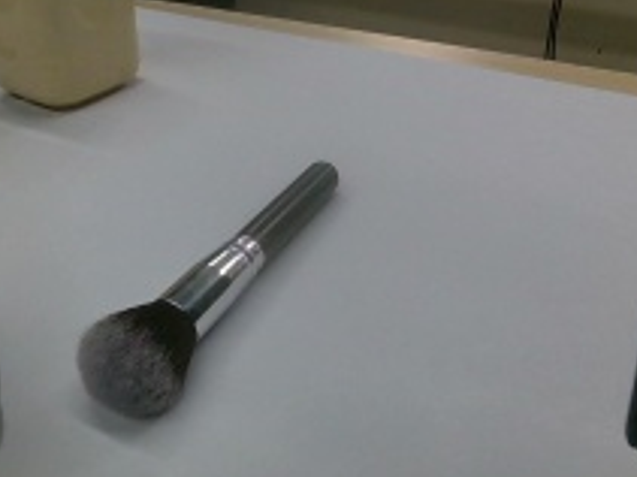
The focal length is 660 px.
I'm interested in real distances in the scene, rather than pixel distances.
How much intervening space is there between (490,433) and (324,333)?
0.066 m

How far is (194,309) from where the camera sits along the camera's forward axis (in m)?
0.222

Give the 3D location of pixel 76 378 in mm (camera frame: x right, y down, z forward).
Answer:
(-83, 48, 215)

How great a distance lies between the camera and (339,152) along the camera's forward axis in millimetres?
358

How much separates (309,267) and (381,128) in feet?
0.467

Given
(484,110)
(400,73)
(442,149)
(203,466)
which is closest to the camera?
(203,466)

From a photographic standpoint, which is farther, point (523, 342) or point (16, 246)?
point (16, 246)

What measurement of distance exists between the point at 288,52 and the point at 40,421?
1.205 feet

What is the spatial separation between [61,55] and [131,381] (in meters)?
0.271

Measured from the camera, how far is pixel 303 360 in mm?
225

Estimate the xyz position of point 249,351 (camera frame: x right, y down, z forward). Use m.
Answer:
(-0.025, 0.040, 0.227)

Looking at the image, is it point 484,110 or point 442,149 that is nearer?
point 442,149

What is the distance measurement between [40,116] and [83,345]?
10.05 inches

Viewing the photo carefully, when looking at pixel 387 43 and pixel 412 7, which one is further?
pixel 412 7

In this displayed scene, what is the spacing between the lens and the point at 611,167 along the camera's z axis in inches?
13.45

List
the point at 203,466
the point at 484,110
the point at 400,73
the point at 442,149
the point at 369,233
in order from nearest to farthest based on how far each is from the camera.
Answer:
the point at 203,466 → the point at 369,233 → the point at 442,149 → the point at 484,110 → the point at 400,73

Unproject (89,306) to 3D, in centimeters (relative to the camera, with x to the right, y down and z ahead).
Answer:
(-8.9, 2.6, 24.7)

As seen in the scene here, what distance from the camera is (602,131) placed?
0.378 m

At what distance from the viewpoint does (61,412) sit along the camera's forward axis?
202 mm

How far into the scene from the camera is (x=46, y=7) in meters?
0.374

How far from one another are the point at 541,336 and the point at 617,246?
71mm

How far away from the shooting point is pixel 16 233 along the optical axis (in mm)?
291

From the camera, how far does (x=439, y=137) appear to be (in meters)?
0.373
